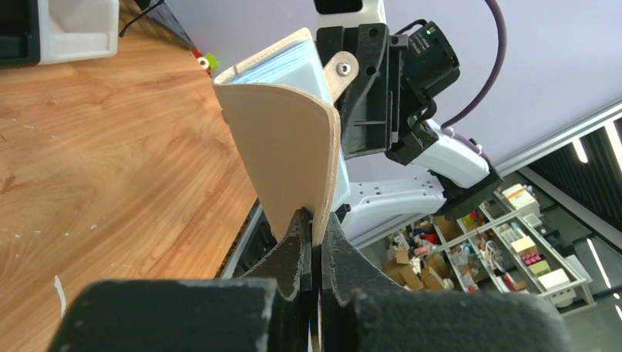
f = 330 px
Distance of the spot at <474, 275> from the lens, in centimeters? 445.1
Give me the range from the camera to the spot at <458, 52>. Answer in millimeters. 708
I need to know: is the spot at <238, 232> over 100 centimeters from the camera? no
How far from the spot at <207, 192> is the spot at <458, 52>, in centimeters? 59.1
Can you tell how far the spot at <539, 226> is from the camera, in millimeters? 4501
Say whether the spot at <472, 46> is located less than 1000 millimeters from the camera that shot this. yes
